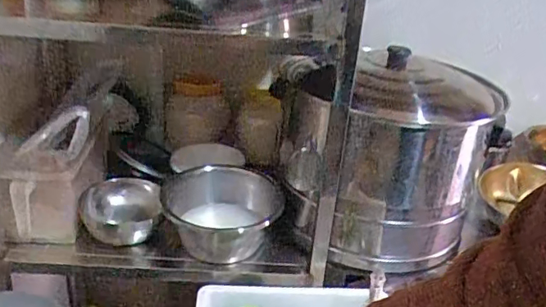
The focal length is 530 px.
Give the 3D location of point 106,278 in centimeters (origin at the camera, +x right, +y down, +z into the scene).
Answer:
(-28.7, 21.5, 91.3)

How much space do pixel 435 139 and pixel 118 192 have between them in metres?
0.563

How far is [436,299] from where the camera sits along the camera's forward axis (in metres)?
0.350

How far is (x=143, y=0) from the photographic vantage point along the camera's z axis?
2.695 feet

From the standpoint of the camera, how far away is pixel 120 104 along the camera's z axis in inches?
43.26

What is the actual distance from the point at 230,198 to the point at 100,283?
0.283 meters

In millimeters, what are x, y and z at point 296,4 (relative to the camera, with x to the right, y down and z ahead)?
(44, -280, 1000)

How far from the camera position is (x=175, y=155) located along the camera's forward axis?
1.149 meters

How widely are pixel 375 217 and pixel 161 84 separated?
0.466 m

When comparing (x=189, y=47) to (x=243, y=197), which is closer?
(x=189, y=47)

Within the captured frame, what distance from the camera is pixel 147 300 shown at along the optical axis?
945 millimetres

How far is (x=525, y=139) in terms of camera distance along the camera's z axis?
51.29 inches

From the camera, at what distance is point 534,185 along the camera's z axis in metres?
1.184

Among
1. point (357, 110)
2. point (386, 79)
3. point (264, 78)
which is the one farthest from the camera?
point (264, 78)

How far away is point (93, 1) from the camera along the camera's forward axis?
0.849 metres

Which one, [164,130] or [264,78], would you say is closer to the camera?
[264,78]

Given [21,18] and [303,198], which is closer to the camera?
[21,18]

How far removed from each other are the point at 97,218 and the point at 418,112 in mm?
573

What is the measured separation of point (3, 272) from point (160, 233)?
26.2cm

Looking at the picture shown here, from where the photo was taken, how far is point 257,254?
97.3 cm

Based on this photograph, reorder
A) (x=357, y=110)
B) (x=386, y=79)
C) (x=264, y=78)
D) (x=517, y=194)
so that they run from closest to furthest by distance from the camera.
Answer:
(x=357, y=110), (x=386, y=79), (x=264, y=78), (x=517, y=194)

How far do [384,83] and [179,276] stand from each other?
48.2 cm

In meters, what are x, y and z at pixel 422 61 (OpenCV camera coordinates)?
(0.273, -0.168, 0.968)
